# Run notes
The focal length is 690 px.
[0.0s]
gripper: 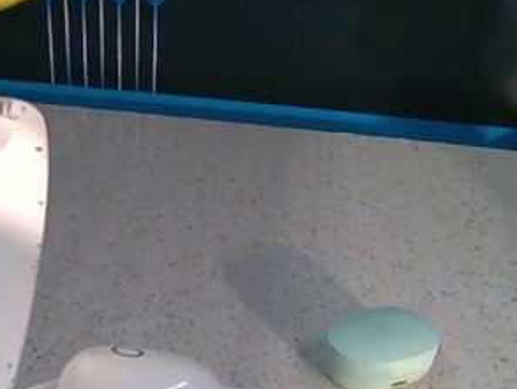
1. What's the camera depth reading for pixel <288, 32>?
It's about 684mm away.
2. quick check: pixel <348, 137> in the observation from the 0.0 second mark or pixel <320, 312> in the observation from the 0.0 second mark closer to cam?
It looks like pixel <320, 312> in the observation from the 0.0 second mark is nearer.
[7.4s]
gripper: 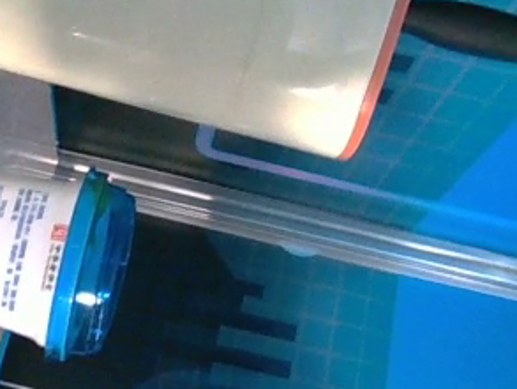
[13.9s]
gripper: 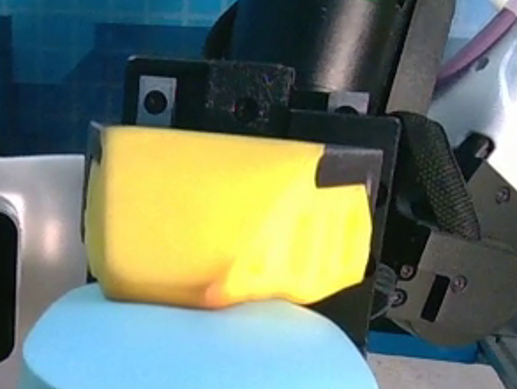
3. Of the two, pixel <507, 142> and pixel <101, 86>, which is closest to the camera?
Pretty sure it's pixel <507, 142>.
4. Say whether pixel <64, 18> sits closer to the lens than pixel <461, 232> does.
no
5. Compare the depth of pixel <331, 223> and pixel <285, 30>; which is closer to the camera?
Pixel <331, 223>, by the look of it.
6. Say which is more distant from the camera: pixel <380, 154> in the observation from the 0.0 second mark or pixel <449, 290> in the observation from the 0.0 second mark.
That would be pixel <380, 154> in the observation from the 0.0 second mark.
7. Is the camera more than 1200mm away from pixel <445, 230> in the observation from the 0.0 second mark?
no
